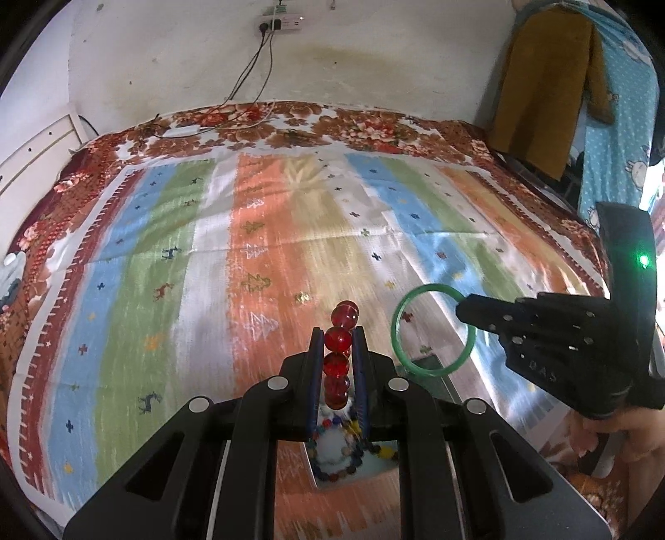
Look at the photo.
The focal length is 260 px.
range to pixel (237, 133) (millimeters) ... 729
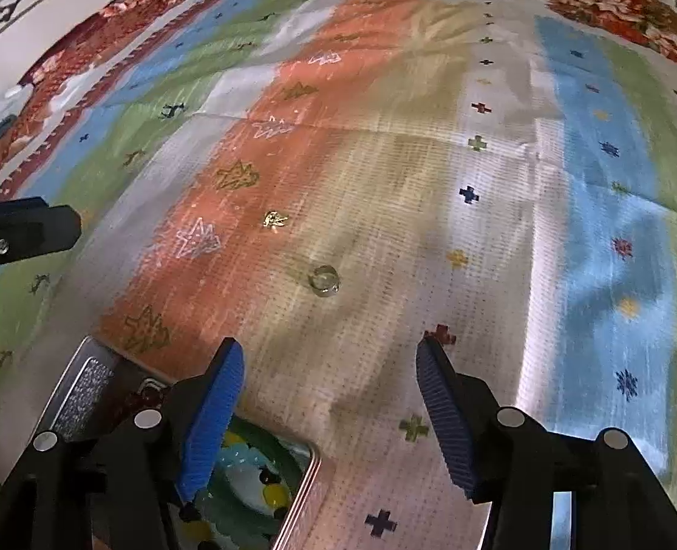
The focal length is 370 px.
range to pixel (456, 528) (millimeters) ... 154
